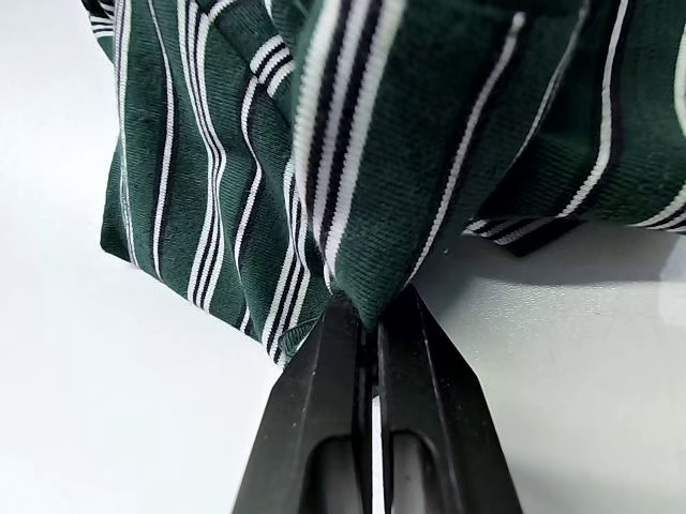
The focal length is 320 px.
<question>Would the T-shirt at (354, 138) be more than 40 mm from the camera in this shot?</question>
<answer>yep</answer>
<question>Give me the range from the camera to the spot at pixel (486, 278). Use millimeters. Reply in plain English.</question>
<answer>The spot at pixel (486, 278) lies at roughly 114 mm from the camera.</answer>
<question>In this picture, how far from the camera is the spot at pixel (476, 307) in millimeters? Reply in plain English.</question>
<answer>The spot at pixel (476, 307) sits 114 mm from the camera.</answer>
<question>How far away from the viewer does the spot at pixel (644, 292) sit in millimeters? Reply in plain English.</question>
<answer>The spot at pixel (644, 292) sits 101 mm from the camera.</answer>
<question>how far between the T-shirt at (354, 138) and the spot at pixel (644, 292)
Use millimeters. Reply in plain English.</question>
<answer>A straight line from the T-shirt at (354, 138) to the spot at pixel (644, 292) would be 105 mm long.</answer>
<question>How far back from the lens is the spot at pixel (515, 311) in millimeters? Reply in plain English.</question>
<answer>The camera is separated from the spot at pixel (515, 311) by 111 mm.</answer>
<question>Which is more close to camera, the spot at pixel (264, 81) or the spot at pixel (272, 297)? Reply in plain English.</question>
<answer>Of the spot at pixel (264, 81) and the spot at pixel (272, 297), nearest the camera position is the spot at pixel (264, 81).</answer>
